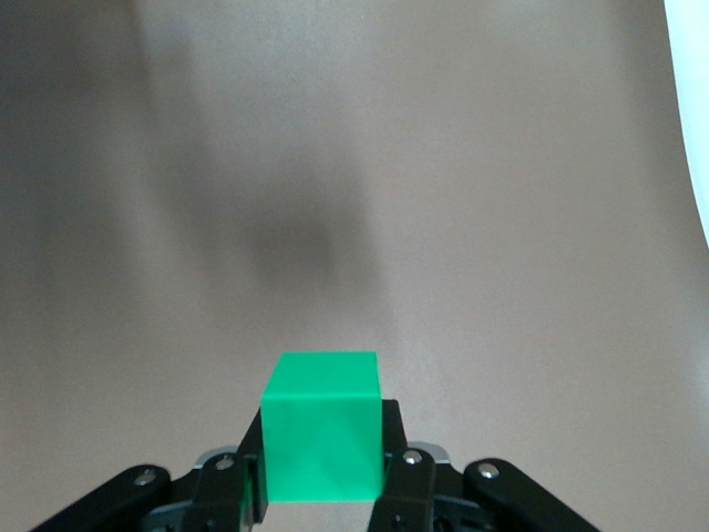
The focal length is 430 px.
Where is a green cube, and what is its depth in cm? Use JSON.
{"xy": [321, 399], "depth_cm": 12.3}
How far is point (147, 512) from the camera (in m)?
0.10
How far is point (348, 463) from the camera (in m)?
0.12
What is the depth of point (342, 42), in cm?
30.3
